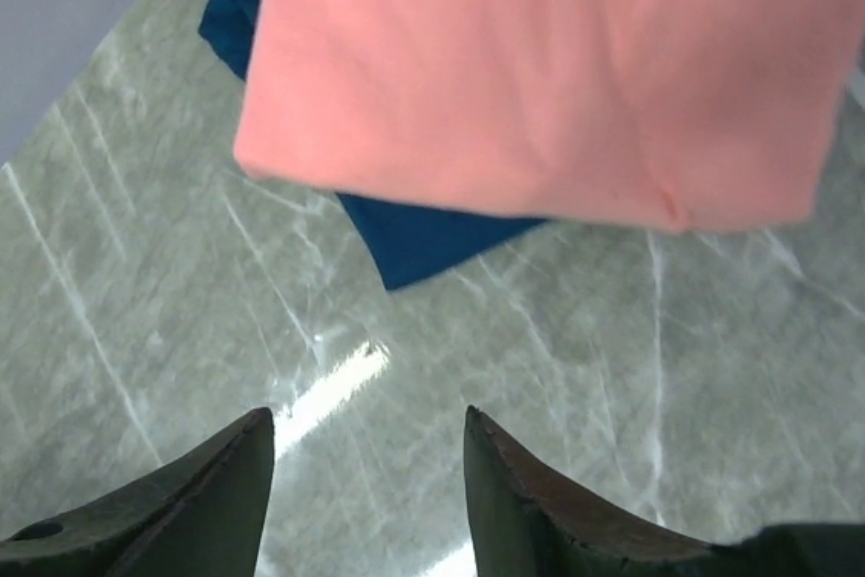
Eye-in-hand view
The fabric located at (662, 107) — how far ahead of the fingertips along the approach axis?
(a) 86 millimetres (b) 126 millimetres
Answer:
b
How far is the fabric located at (662, 107) displaced sideways from the gripper fingers?
(a) right 104 millimetres (b) left 104 millimetres
Answer:
a
